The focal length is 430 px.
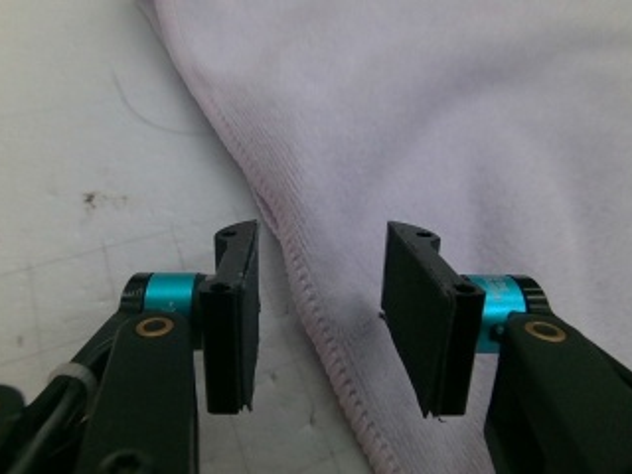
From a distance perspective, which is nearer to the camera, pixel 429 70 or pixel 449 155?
pixel 449 155

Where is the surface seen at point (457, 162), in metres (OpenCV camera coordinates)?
(0.048, -0.025, 0.152)

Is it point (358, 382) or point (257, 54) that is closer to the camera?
point (358, 382)

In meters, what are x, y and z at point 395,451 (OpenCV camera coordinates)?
(0.016, 0.044, 0.089)

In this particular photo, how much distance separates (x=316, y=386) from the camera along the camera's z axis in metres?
0.106

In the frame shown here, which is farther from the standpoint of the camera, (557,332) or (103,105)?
(103,105)

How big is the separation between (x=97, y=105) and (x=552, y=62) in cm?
19.6

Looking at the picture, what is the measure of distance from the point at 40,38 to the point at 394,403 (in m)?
0.172

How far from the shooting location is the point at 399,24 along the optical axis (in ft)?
0.612

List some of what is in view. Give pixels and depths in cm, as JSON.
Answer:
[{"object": "stitched hem", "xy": [311, 297], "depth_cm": 9.7}]

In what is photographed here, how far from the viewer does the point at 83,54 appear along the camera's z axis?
15.1cm

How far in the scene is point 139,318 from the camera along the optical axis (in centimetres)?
7.0

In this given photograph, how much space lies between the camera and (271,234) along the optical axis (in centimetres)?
11.5

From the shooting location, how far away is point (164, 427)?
4.9cm

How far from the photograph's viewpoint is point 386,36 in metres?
0.180

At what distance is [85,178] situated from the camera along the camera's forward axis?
0.126m

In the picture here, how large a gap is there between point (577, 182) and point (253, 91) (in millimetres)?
123

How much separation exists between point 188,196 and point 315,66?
0.229 ft
